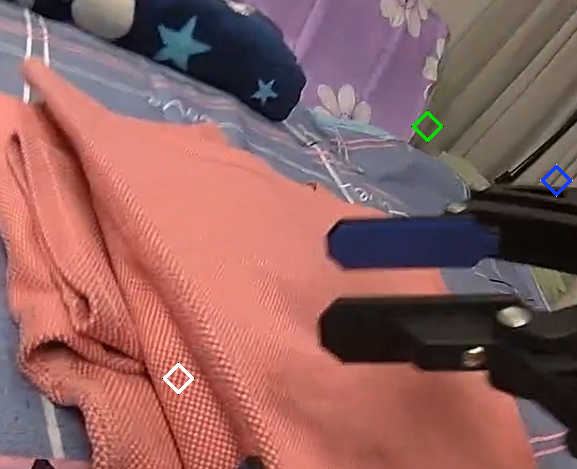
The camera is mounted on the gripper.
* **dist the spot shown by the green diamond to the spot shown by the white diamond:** 1.74 metres.
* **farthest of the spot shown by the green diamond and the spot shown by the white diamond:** The spot shown by the green diamond.
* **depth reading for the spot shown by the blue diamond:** 1.40 metres.
